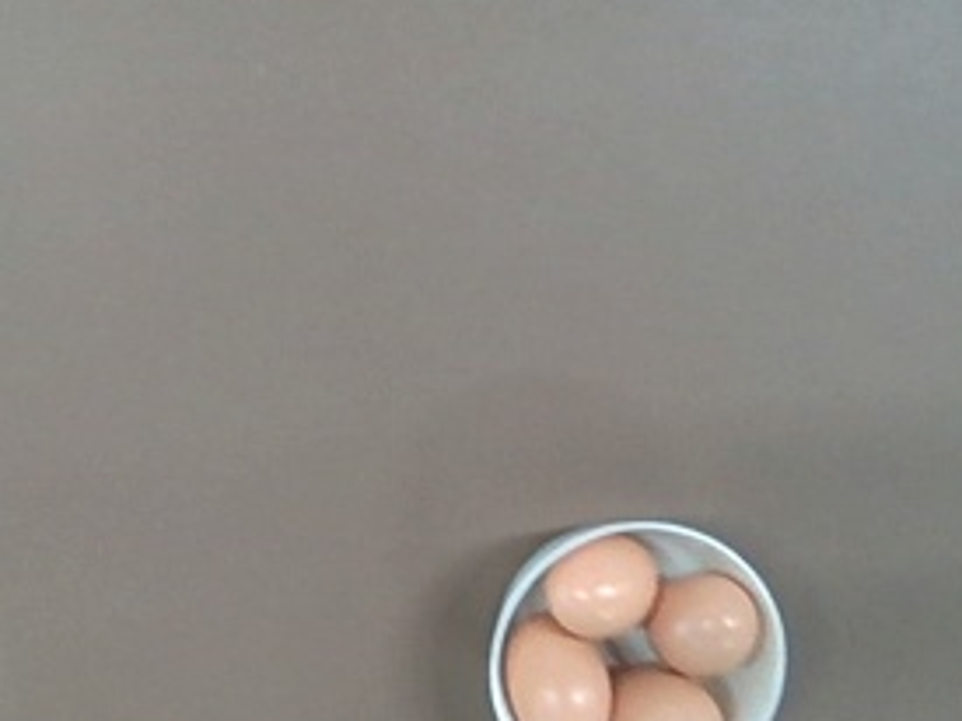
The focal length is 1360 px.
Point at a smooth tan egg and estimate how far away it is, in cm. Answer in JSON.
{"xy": [554, 673], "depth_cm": 53.8}
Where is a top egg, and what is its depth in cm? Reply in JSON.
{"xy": [603, 586], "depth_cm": 53.0}
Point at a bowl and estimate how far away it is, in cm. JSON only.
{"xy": [750, 698], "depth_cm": 54.5}
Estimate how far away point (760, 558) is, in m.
0.579
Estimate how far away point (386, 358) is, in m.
0.564
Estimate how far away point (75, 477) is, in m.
0.567
